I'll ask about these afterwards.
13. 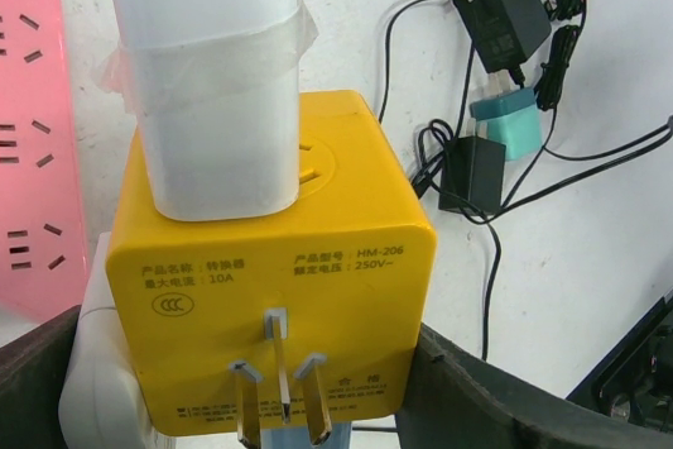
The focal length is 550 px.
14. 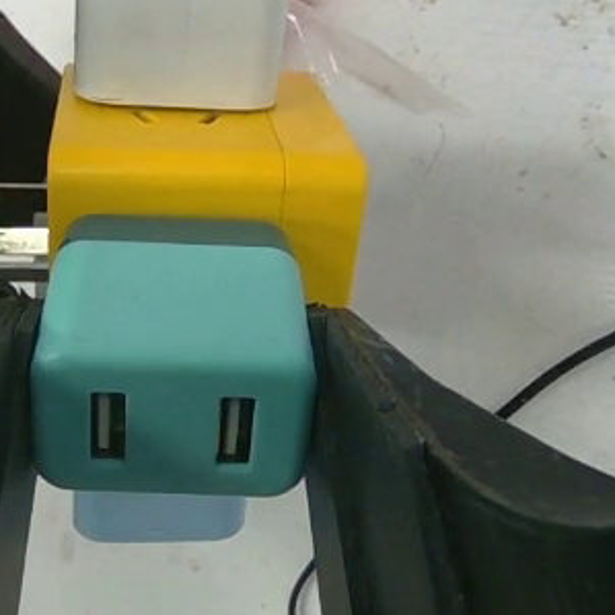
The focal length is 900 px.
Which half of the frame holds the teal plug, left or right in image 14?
left

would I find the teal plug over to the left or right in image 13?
right

